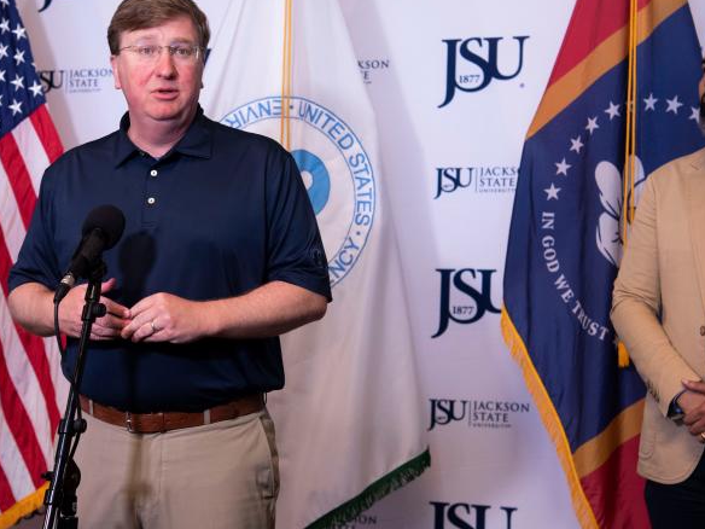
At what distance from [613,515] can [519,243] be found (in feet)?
2.62

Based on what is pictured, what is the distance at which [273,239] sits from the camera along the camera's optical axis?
1973 mm

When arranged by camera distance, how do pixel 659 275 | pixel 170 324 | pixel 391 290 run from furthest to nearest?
1. pixel 391 290
2. pixel 659 275
3. pixel 170 324

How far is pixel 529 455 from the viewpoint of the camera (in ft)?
10.4

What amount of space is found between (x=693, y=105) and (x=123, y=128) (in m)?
1.58

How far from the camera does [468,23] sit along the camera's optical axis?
324cm

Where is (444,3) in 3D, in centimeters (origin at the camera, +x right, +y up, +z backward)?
(30, 85, -326)

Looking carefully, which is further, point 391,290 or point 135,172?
point 391,290

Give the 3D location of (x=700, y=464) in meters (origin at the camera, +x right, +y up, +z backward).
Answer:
(0.79, -0.45, -2.28)

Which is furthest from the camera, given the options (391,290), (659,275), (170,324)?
(391,290)

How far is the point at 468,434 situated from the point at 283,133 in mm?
1130

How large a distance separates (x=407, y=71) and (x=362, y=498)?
1.37 meters

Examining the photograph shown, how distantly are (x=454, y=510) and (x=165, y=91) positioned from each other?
184cm

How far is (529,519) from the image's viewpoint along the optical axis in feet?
10.3

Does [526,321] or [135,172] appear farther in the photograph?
[526,321]

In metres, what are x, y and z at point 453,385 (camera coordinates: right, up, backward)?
(0.33, -0.39, -3.21)

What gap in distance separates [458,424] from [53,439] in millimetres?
1285

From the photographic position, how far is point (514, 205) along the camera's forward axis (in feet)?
9.22

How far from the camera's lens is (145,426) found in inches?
73.1

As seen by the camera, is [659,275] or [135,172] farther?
[659,275]

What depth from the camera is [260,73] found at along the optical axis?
298 cm

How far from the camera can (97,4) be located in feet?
11.4

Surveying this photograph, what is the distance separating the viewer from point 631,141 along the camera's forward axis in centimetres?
278
